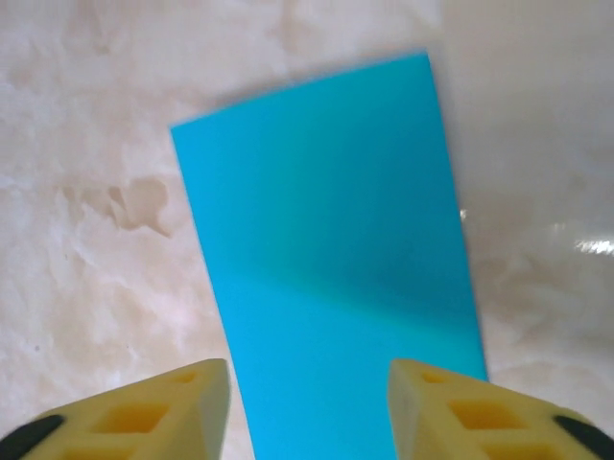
How far past the fingertips, in the pointing direction, is the teal-blue sheet seen at <320, 187>? Approximately 2.5 inches
Vertically, in the tool's frame, how far is it from the tool tip's line to the teal-blue sheet seen at <320, 187>? 1.1 inches up
